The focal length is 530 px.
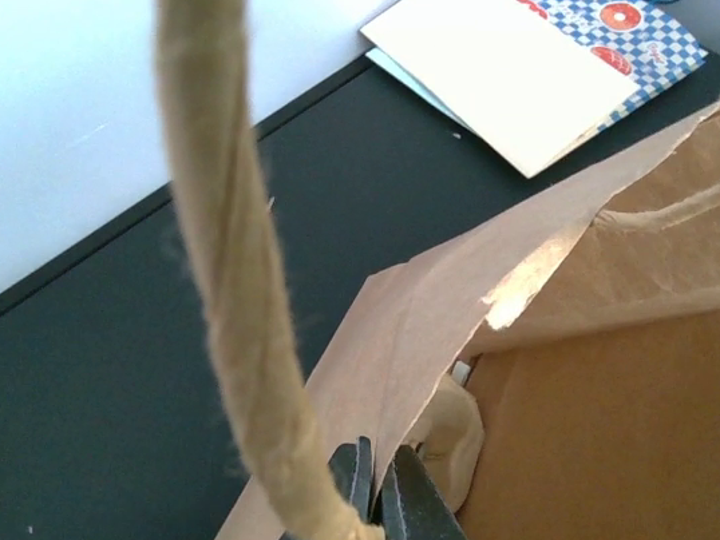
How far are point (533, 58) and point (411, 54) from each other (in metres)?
0.13

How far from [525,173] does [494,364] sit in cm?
23.2

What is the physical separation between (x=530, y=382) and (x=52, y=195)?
17.39 inches

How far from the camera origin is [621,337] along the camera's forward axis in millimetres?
274

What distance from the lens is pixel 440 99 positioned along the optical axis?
22.08 inches

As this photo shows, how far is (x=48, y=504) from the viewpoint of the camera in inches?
15.81

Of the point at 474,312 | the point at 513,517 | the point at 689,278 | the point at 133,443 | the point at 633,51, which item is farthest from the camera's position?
the point at 633,51

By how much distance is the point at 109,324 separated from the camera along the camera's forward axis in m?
0.48

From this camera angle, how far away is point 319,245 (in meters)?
0.51

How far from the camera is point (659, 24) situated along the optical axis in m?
0.59

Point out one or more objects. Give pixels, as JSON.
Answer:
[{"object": "twisted handle", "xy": [232, 301]}]

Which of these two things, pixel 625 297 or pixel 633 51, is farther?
pixel 633 51

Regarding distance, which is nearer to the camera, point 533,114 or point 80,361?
point 80,361

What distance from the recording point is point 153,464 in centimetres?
41.1

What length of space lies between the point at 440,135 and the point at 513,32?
0.457 ft

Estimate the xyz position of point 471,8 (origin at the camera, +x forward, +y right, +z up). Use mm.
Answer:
(596, 126, 294)

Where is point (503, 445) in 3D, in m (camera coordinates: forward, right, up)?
(0.310, 0.087, -0.106)

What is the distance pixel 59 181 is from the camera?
0.48 meters
